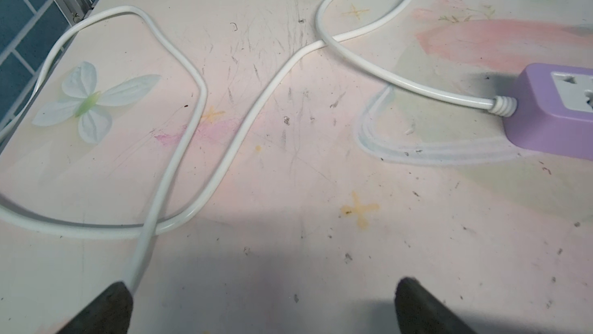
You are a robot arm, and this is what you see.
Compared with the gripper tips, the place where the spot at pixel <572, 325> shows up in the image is lower.
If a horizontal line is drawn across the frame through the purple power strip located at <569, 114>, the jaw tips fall below it.
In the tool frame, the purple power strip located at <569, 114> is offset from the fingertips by 7.4 inches to the right, 0.8 inches up and 3.5 inches forward.
